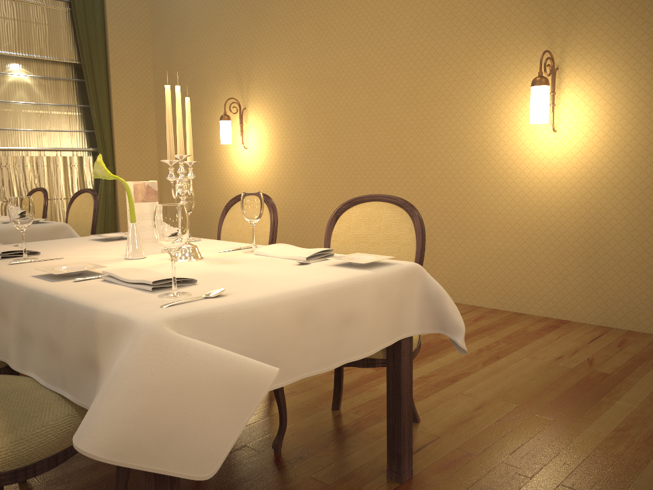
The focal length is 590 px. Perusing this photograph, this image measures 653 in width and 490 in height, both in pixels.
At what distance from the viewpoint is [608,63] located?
3.72 meters

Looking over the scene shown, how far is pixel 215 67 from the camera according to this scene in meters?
6.38

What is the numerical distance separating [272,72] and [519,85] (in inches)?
101

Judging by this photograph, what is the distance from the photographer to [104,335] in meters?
1.35

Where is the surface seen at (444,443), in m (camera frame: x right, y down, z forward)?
(0.46, 0.77, 2.30)

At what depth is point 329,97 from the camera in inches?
210

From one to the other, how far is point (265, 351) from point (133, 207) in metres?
0.93

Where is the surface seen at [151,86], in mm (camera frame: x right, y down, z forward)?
(-2134, -1930, 7218)

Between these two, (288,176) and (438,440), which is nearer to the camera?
(438,440)

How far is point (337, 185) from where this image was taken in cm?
537

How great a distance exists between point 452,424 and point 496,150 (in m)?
2.42

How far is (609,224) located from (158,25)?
219 inches

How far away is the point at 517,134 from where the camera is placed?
13.7 ft

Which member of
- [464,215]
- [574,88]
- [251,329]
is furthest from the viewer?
[464,215]

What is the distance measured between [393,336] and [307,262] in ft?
1.19

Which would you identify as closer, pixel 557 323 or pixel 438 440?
pixel 438 440

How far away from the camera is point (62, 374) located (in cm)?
152

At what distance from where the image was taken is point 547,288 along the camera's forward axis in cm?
414

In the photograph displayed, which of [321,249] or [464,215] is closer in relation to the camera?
[321,249]

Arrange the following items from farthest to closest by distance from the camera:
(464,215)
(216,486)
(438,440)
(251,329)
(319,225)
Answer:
(319,225)
(464,215)
(438,440)
(216,486)
(251,329)

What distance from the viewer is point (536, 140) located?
408 cm

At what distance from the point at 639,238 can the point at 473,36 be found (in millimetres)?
1824

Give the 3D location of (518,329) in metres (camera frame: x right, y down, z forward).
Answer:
(1.25, 0.55, 3.86)
